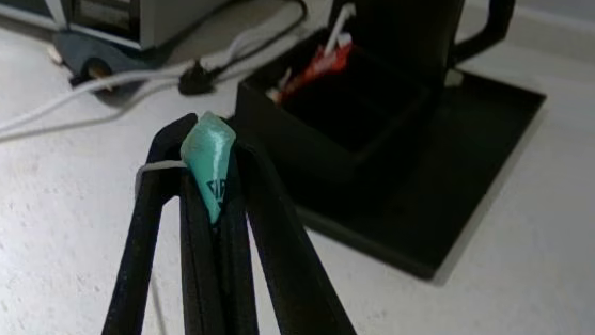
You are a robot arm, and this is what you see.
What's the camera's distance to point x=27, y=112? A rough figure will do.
27 in, roughly.
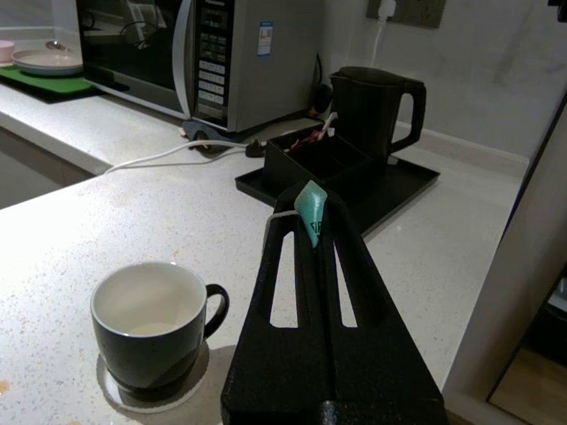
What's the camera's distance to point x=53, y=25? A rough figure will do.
64 in, roughly.
